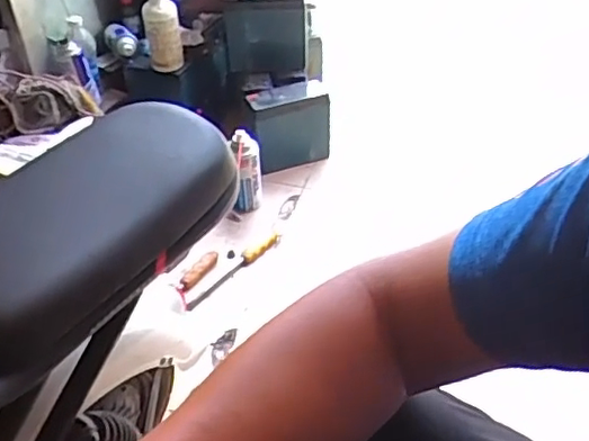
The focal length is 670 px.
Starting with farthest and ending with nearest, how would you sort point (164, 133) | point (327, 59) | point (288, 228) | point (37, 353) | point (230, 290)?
point (327, 59), point (288, 228), point (230, 290), point (164, 133), point (37, 353)

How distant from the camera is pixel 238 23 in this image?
1406 millimetres

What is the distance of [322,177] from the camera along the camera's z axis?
1468mm

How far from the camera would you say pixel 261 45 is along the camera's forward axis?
1.405 meters

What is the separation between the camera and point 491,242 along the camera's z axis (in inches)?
13.45

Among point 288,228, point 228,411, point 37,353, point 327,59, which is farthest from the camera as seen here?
point 327,59

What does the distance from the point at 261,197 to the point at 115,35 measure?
51.8 centimetres

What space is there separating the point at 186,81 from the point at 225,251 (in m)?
0.423

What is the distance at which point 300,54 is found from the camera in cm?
142.7

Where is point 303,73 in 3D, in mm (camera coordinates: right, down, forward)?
(19, -315, 1435)

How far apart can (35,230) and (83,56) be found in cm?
92.0

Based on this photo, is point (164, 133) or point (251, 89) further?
point (251, 89)

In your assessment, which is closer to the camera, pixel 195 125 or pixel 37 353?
pixel 37 353

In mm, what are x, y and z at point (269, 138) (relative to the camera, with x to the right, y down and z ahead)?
(-52, -171, 1402)

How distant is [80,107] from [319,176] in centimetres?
51.6

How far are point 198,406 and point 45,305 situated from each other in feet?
0.735

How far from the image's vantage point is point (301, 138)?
4.707 feet

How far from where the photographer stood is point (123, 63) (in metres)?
1.468

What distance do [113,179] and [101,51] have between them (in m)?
0.946

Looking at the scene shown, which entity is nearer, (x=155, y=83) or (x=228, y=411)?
(x=228, y=411)

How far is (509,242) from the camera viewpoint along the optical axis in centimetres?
33.0

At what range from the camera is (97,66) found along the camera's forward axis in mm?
1453

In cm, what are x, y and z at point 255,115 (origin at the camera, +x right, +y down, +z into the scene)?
(-8.0, -21.4, 136.0)
